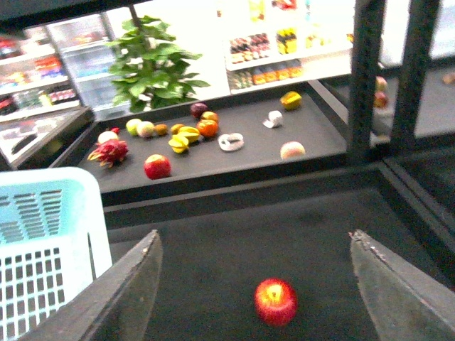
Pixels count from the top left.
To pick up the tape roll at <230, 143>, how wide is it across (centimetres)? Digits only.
10.3
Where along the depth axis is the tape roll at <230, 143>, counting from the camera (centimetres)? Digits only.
109.9
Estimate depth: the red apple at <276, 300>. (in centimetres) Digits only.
50.6
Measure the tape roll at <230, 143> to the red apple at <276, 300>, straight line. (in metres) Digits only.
0.691
